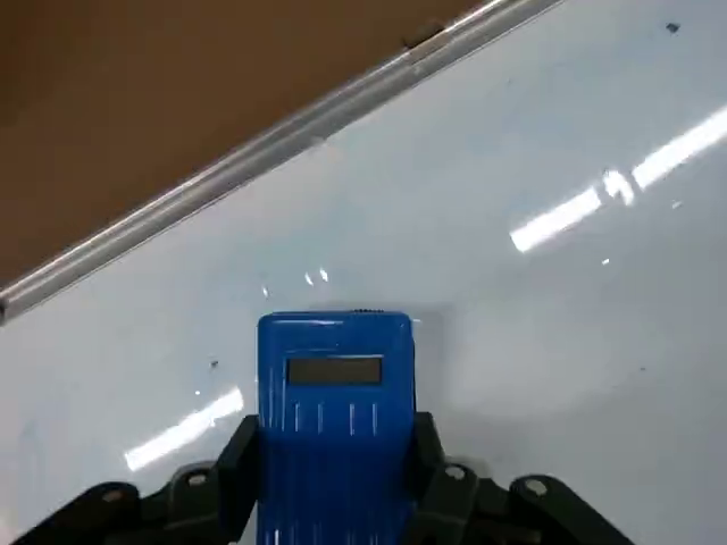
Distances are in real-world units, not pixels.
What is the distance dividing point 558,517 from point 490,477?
7.5cm

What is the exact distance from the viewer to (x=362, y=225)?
0.600 feet

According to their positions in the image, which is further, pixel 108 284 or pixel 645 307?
pixel 108 284

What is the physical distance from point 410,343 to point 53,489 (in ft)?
0.602

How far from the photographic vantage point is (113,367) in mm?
199

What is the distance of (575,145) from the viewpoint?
0.552ft

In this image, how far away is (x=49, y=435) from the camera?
20.2cm

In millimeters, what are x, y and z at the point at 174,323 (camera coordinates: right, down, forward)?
(-85, 22, 195)

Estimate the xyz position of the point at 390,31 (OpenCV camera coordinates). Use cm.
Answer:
(1.2, -11.1, 20.0)

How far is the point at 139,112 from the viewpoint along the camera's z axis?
22.6cm

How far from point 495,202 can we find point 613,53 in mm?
73

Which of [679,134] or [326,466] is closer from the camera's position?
[326,466]

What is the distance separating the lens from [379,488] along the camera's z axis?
0.129 meters

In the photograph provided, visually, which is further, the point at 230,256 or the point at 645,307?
the point at 230,256

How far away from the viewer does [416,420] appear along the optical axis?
0.139 meters

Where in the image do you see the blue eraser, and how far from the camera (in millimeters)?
(335, 399), 131 millimeters

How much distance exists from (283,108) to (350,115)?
0.117ft

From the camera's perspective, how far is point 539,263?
165 millimetres
